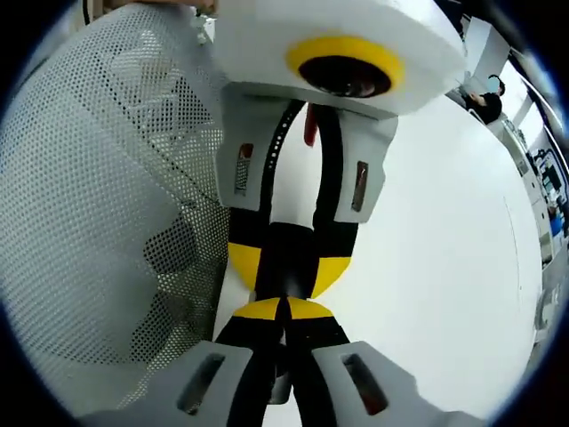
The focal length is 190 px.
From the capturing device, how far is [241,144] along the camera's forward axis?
0.086 m

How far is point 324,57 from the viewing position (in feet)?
0.099

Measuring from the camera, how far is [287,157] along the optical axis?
8.14 inches

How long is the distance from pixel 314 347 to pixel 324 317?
0.083 feet

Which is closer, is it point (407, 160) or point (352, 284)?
point (352, 284)

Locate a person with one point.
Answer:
(487, 97)

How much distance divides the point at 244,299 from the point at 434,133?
0.428 meters

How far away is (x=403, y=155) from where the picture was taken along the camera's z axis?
221 mm

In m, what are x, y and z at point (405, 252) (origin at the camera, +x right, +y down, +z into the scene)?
(0.128, 0.041, 0.162)

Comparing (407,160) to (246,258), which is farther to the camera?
(407,160)

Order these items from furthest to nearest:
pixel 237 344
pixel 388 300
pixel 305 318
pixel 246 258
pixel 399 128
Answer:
pixel 399 128 → pixel 388 300 → pixel 246 258 → pixel 305 318 → pixel 237 344

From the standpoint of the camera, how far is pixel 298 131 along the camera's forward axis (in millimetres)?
227

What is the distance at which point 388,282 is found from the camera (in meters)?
0.149

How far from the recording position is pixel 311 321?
79 millimetres

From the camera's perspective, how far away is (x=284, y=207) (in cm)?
17.9

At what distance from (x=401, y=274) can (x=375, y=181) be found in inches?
4.73

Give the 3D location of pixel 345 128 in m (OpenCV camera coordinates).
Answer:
(0.030, -0.041, 0.080)
